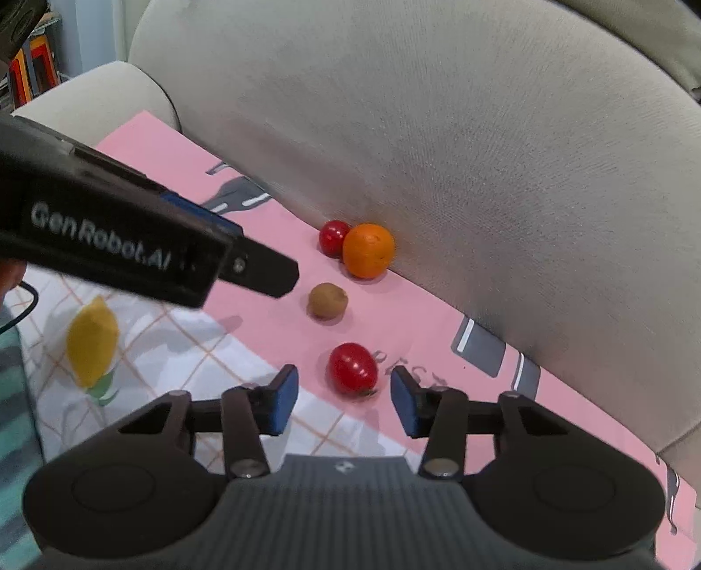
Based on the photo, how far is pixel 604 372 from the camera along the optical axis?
21.5 cm

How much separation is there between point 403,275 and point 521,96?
17.6cm

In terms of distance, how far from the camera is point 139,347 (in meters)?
0.189

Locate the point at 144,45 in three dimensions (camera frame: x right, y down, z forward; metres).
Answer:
(-0.320, -0.383, 0.344)

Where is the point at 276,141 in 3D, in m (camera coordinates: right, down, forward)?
(-0.070, -0.137, 0.292)

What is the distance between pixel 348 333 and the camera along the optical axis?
0.233m

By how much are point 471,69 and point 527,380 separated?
0.239m

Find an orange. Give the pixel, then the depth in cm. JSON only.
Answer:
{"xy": [368, 250], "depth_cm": 25.7}

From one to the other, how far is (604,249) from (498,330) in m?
0.111

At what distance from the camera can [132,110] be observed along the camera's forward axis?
1.085ft

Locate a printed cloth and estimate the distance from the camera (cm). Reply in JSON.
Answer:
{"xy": [183, 172], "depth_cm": 29.9}

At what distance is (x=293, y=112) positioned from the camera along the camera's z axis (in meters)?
0.271

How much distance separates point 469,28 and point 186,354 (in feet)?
1.022

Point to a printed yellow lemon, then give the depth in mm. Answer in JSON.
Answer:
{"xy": [93, 343], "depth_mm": 180}

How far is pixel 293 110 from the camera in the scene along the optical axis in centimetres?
27.1

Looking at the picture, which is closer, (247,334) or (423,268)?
(247,334)

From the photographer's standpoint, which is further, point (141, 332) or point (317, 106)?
point (317, 106)

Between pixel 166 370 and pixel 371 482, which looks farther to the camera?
pixel 166 370

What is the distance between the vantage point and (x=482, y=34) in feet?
0.591

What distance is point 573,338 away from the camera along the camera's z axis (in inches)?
8.76

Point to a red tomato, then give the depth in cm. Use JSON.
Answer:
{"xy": [353, 369], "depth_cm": 19.5}
